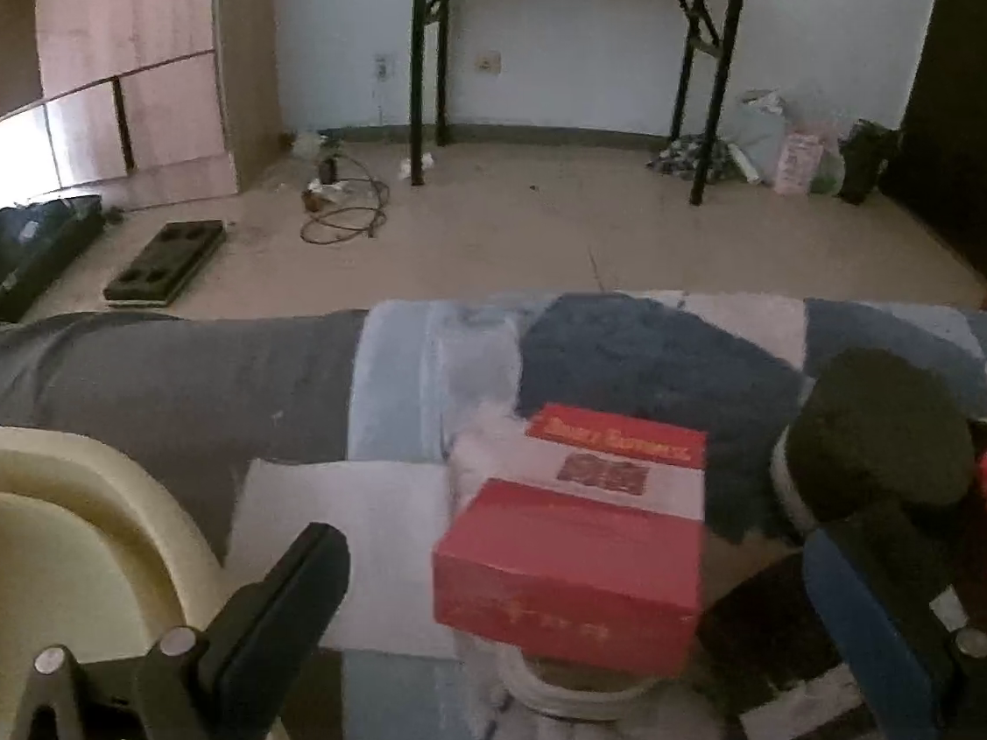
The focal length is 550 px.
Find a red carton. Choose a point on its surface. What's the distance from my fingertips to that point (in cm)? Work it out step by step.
Where the fingertips would meet: at (572, 515), depth ≈ 13.1 cm
Red carton: at (571, 557), depth ≈ 9.5 cm
Forward = object depth − fingertip depth = 9.5 − 13.1 = -3.6 cm
Right of the fingertips ≈ 0.0 cm
Down from the fingertips ≈ -0.1 cm
Straight-line distance = √(forward² + right² + down²) = √((-3.6)² + 0.0² + (-0.1)²) = 3.6 cm
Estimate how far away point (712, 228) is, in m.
1.298
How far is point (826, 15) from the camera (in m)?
1.345
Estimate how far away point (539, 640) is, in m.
0.093
